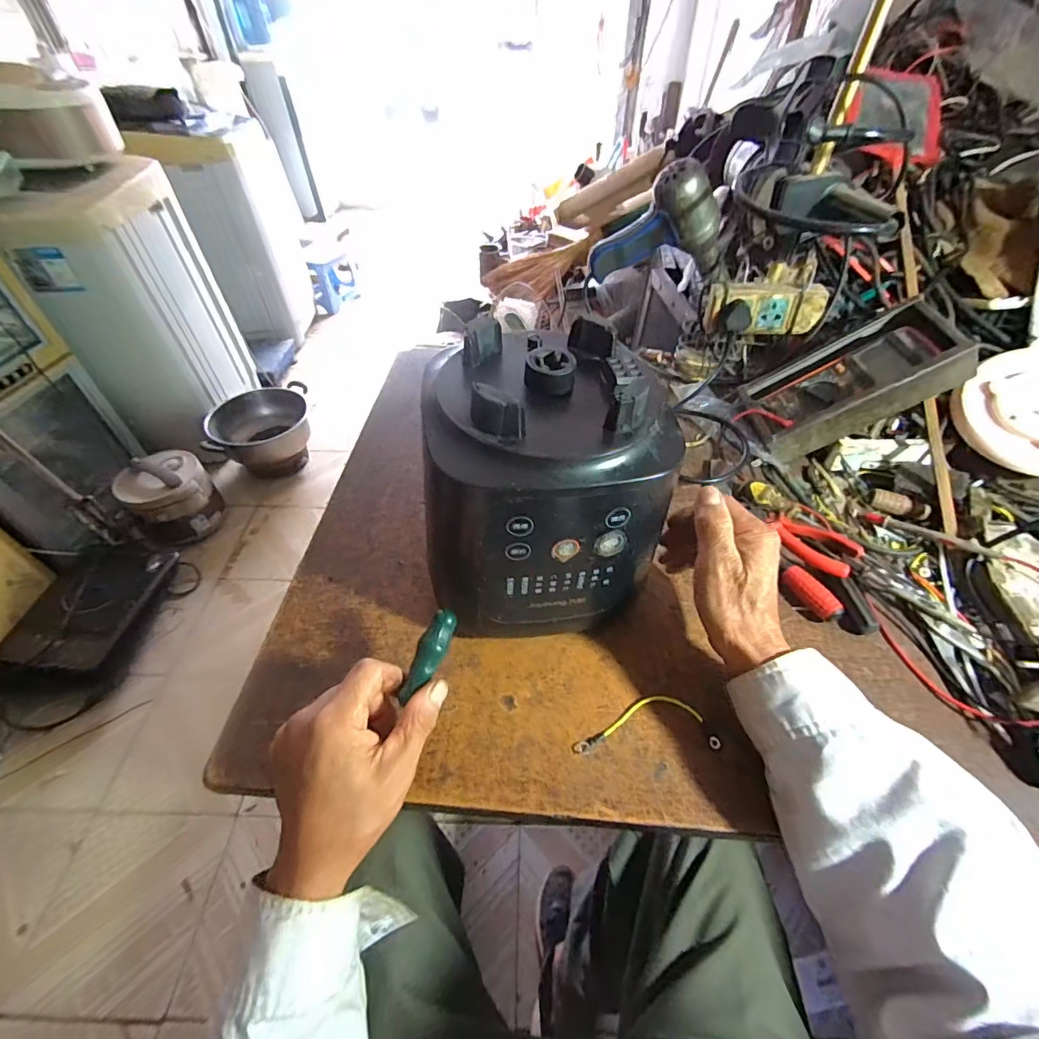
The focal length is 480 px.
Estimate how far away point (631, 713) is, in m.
0.372
